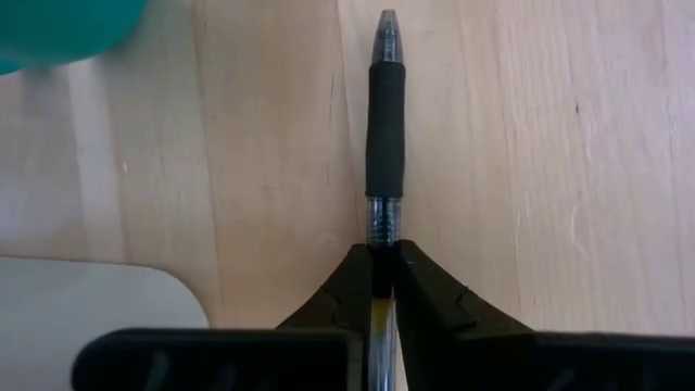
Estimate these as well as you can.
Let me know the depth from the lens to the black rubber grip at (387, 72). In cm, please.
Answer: 8.4 cm
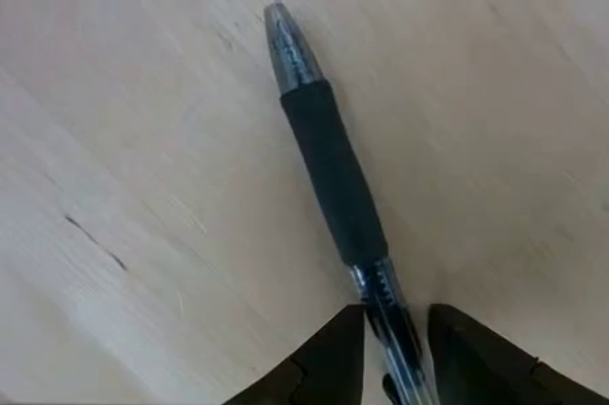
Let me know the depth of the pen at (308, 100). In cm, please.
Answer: 8.6 cm
